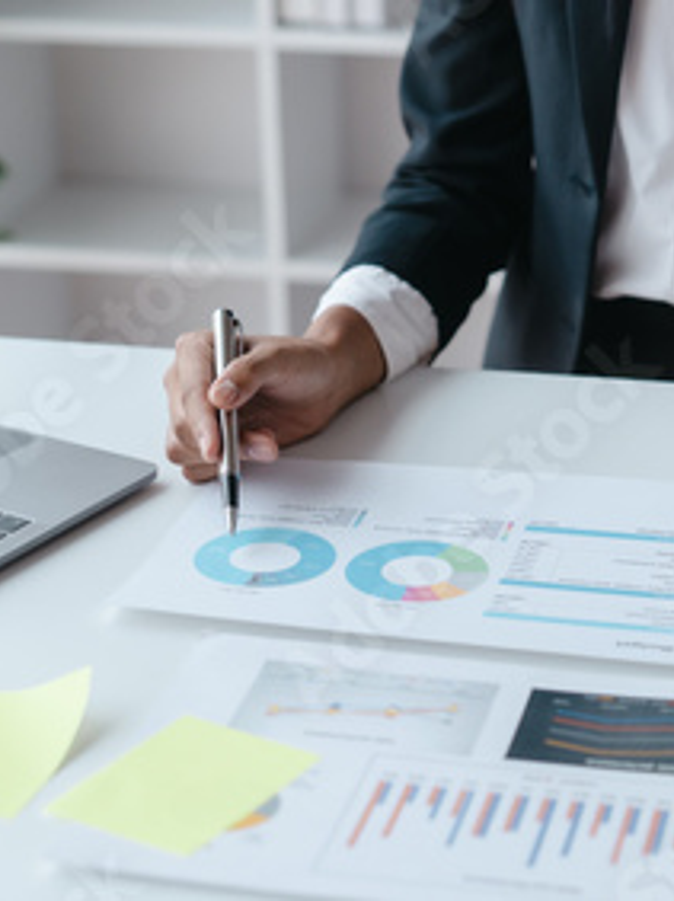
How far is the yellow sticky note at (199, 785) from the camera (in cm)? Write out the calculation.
Edge pixels: (48, 811), (316, 758)
Real span ≈ 13.1 cm
Span in the image = √((316 - 48)² + (811 - 758)²) = 273 px
Focal length ≈ 1770 px
Distance from the camera = focal length × real span / span in the image = 1770 × 13.1 / 273 = 84.9 cm
